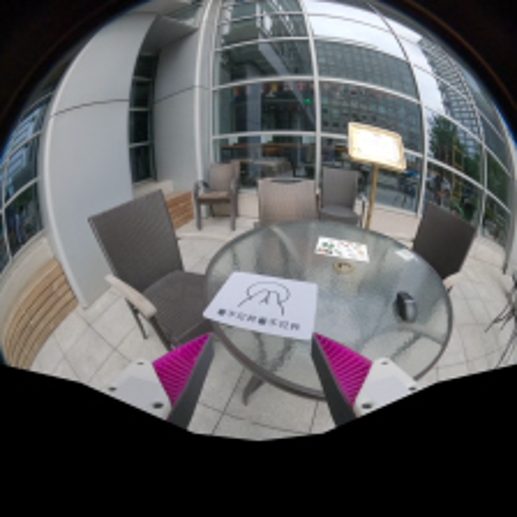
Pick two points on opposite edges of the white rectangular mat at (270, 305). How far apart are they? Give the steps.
True span: about 26.4 cm
Edge pixels: (215, 297), (314, 312)
Span in the image = sqrt((314 - 215)^2 + (312 - 297)^2) = 100 px
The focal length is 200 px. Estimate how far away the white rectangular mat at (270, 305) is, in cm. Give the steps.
Distance from the camera = focal length * true span / span in the image = 200 * 26.4 / 100 = 52.8 cm
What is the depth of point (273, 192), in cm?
159.5
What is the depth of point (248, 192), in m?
3.38
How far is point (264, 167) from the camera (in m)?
3.33
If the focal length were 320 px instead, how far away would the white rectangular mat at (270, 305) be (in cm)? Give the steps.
Distance from the camera = focal length * true span / span in the image = 320 * 26.4 / 100 = 84.5 cm
